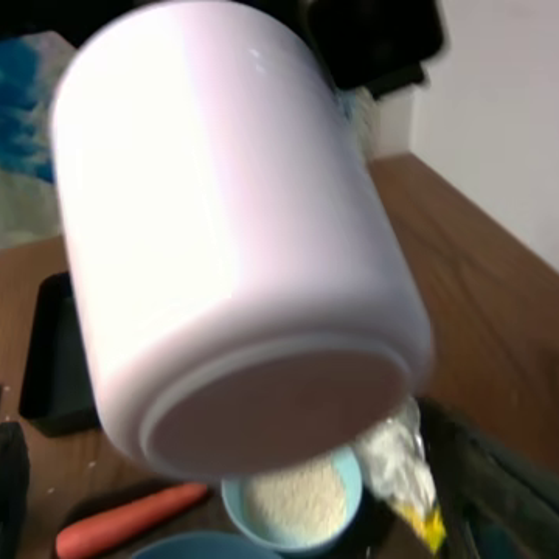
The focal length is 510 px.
(1) teleop check: sideways distance from claw to the carrot (inches)? Digits only. Count right as positive.
Solution: -4.1
(2) Distance the end effector must still advance to come level with the carrot (inches)? Digits only.
Solution: 9.6
(3) In the wrist view, how should the gripper be shifted to sit in line with the light blue cup @ x=350, y=488 (inches)? Digits only. Use signs: + is right and up.
Solution: +4.1, -10.7
(4) Along the direction of approach, how far does the light blue cup @ x=350, y=488 lie ahead of the tips (inches)? Digits only.
Solution: 9.6
